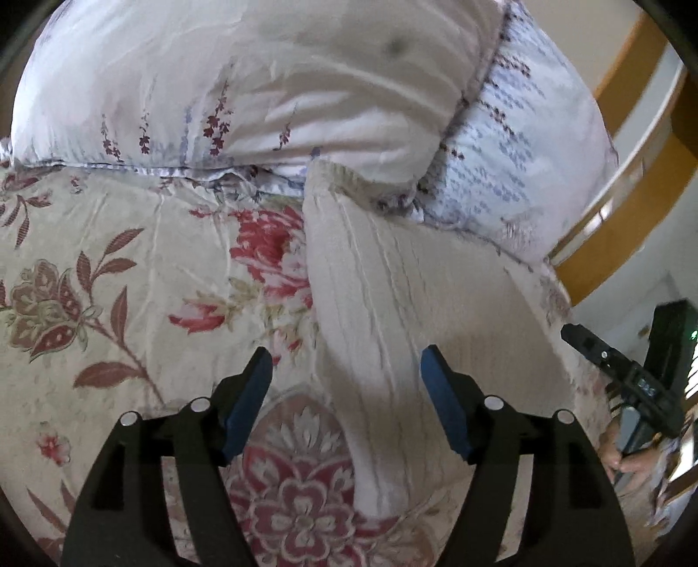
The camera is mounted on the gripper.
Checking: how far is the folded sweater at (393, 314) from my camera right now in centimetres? 13.9 centimetres
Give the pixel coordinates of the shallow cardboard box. I can't find the shallow cardboard box in this picture.
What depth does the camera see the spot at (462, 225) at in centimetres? 36.9 centimetres
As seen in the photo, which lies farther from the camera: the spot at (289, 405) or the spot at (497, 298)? the spot at (497, 298)
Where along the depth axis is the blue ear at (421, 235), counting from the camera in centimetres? This image doesn't seem to have a blue ear in it.
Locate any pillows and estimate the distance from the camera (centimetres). (271, 83), 15.0 centimetres
